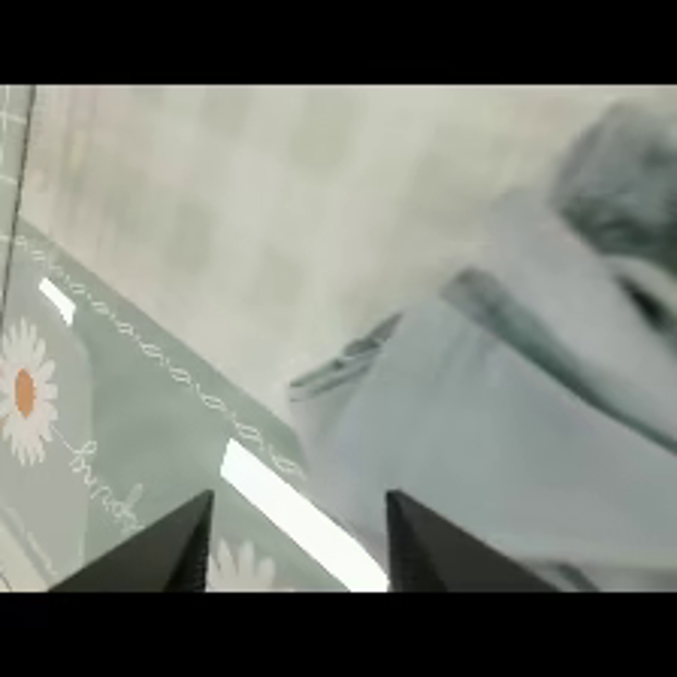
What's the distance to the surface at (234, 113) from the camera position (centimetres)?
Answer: Roughly 36.4 cm.
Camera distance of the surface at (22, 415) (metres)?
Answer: Roughly 0.607 m.
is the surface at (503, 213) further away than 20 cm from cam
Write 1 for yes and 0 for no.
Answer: 1
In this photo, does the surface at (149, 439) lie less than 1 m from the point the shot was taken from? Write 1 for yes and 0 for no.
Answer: 1
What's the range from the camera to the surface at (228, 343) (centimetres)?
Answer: Roughly 38.8 cm.
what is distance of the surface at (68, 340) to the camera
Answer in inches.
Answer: Roughly 20.9 in.
